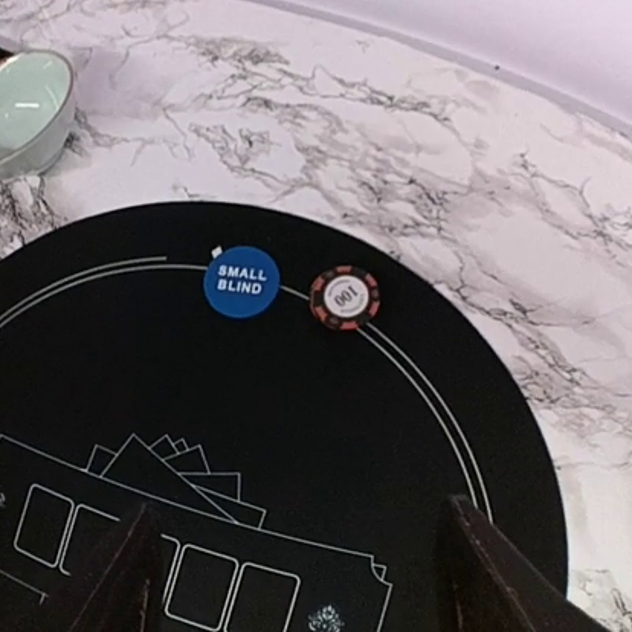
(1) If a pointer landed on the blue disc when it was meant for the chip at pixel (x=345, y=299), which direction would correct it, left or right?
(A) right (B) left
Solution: A
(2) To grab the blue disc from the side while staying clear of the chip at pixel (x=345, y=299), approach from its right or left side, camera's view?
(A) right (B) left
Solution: B
